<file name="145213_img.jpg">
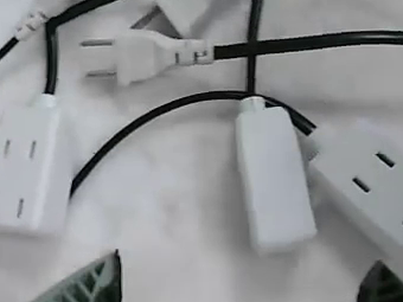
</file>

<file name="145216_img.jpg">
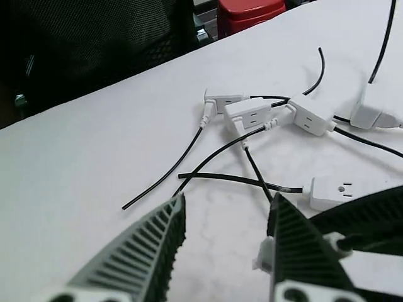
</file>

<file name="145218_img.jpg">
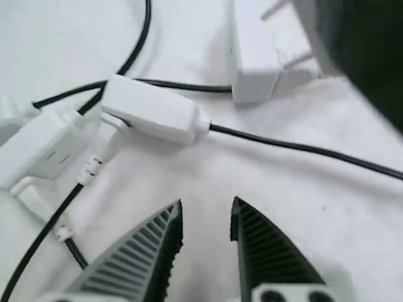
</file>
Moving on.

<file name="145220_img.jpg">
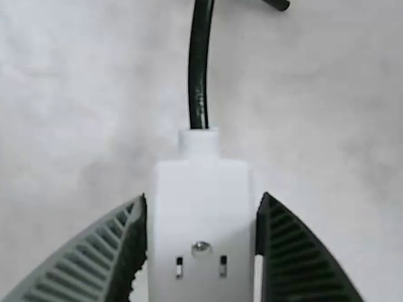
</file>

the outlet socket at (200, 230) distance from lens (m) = 0.115
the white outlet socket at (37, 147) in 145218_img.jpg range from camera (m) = 0.141
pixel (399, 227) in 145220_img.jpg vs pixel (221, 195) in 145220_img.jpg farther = pixel (399, 227) in 145220_img.jpg
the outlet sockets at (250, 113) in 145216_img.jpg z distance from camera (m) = 0.295
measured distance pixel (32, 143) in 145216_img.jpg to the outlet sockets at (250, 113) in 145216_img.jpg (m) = 0.251
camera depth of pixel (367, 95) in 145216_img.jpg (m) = 0.282
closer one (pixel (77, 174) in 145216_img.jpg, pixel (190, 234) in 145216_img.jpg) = pixel (190, 234) in 145216_img.jpg
